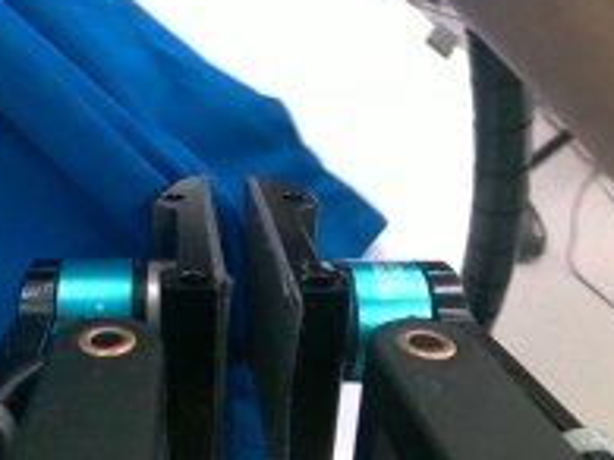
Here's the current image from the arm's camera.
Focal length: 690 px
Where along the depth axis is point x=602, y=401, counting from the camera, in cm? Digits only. 173.0
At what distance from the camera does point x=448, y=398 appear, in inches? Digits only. 2.7
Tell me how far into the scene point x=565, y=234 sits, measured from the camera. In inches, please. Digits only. 83.5
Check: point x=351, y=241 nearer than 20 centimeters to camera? No.
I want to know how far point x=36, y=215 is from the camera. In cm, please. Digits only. 15.5
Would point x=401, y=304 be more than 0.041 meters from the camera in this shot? Yes.
